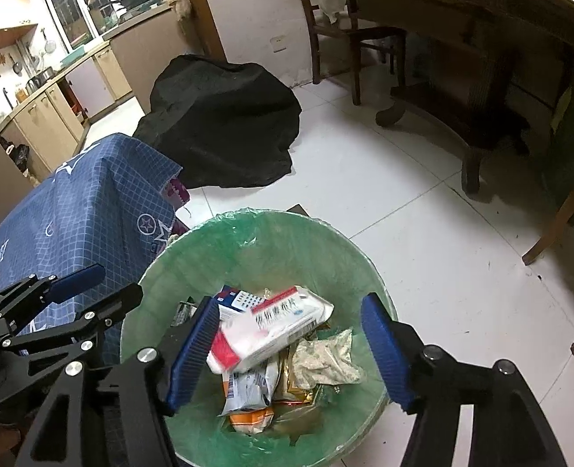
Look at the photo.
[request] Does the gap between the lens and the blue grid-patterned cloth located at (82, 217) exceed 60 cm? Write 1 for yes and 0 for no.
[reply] 0
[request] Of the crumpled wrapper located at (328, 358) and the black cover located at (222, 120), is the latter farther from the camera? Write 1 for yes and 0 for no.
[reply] 1
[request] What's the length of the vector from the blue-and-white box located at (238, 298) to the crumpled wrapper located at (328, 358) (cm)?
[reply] That's roughly 12.6 cm.
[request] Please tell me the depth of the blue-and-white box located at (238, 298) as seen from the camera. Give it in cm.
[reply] Around 30.1 cm.
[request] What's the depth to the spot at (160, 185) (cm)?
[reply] 55.9 cm from the camera.
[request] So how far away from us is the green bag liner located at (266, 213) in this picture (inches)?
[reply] Depth: 10.1 in.
